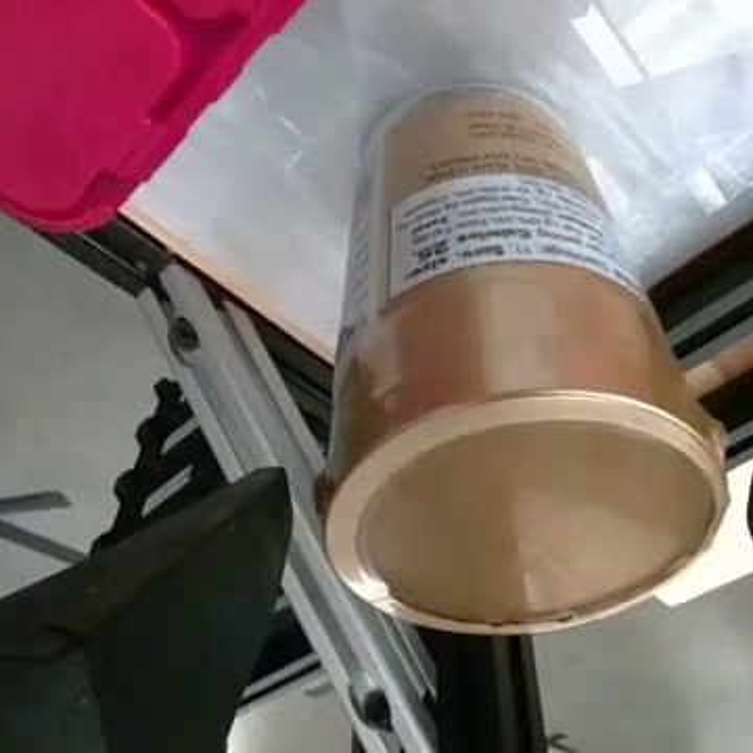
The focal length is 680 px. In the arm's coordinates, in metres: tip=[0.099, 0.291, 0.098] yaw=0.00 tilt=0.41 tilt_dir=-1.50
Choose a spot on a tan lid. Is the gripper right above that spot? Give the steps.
Tan lid: at (532, 503)
Going straight down, the gripper lands at: (530, 492)
Offset right in the picture ≈ 0.000 m
Offset up in the picture ≈ 0.004 m
Picture right, in the arm's axes = (cos(yaw), sin(yaw)) = (cos(0.00), sin(0.00)) = (1.000, 0.000)
Picture up, in the arm's axes = (-sin(yaw), cos(yaw)) = (0.000, 1.000)
Move = offset right * picture right + offset up * picture up = 0.000 * (1.000, 0.000) + 0.004 * (0.000, 1.000) = (0.000, 0.004) m
Goal = tip + move = (0.099, 0.291) + (0.000, 0.004) = (0.099, 0.295) m
Distance to move = sqrt(0.000^2 + 0.004^2) = 0.004 m
Lined up (within 0.02 m)? 0.004 < 0.02, so yes
